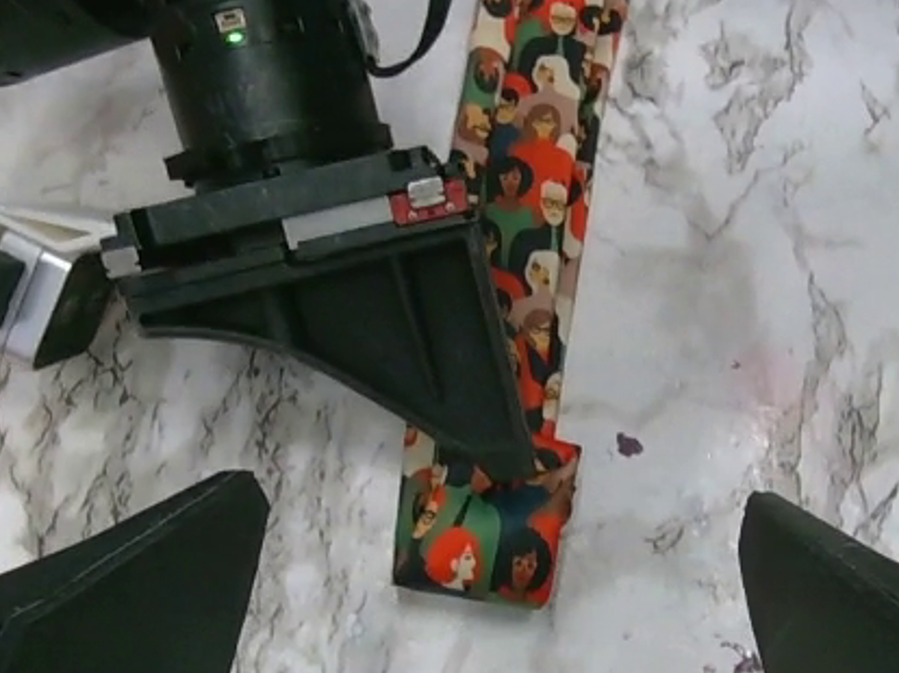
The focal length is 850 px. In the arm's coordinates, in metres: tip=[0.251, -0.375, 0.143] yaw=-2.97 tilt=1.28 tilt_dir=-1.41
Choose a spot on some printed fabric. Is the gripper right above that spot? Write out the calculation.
Printed fabric: pixel (478, 537)
Spot straight below the gripper: (494, 626)
Offset right in the image: about -0.004 m
Offset up in the image: about 0.022 m
Image right, in the arm's axes = (cos(yaw), sin(yaw)) = (cos(-2.97), sin(-2.97)) = (-0.985, -0.171)
Image up, in the arm's axes = (-sin(yaw), cos(yaw)) = (0.171, -0.985)
Move = offset right * image right + offset up * image up = -0.004 * (-0.985, -0.171) + 0.022 * (0.171, -0.985) = (0.008, -0.021) m
Goal = tip + move = (0.251, -0.375) + (0.008, -0.021) = (0.259, -0.396) m
Length of the move = sqrt(0.008^2 + (-0.021)^2) = 0.022 m
Lined up (within 0.02 m)? 0.022 >= 0.02, so no
